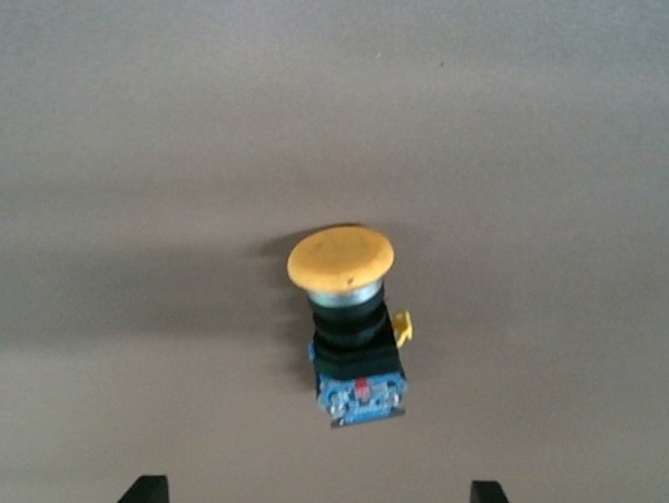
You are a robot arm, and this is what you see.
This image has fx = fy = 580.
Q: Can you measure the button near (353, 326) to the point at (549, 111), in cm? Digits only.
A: 10.6
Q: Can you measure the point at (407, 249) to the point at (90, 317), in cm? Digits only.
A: 13.0
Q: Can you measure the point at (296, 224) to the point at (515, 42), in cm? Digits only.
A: 10.0
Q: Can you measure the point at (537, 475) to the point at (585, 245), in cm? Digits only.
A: 13.8
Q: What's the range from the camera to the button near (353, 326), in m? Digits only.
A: 0.216
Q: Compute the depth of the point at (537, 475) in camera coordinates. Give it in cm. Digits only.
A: 30.0
